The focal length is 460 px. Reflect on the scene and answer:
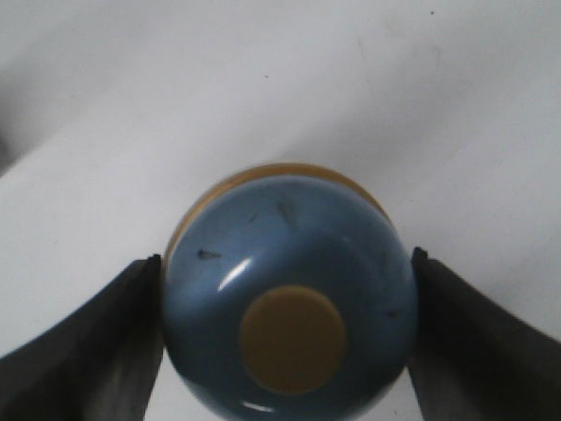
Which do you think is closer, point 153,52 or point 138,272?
point 138,272

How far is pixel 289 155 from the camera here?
19.9cm

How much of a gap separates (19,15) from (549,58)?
0.764ft

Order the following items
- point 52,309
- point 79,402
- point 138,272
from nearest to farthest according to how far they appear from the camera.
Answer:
point 79,402 < point 138,272 < point 52,309

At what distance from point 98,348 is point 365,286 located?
49 millimetres

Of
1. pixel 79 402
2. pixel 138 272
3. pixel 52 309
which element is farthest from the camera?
pixel 52 309

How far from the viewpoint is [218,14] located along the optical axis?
20.1cm

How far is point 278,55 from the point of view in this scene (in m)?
0.201

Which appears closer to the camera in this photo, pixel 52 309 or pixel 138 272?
pixel 138 272

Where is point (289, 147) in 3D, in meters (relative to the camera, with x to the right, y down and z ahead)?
(0.004, -0.027, 0.199)

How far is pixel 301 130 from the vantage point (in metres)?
0.200

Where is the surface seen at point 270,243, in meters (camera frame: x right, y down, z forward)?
(-0.002, 0.006, 0.087)

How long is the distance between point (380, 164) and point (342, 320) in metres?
0.123

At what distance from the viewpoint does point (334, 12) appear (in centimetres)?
20.2

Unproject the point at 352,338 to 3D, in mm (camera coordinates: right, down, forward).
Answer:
(14, 24, 90)

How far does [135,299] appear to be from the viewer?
9.8cm

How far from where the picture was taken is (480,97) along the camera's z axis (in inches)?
7.95

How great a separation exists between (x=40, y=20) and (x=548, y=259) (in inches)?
9.48

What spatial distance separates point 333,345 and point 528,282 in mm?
148

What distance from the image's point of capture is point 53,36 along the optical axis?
7.84 inches

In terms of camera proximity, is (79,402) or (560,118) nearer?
(79,402)

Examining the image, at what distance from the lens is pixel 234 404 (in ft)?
0.304

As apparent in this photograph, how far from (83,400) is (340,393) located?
4.5 cm
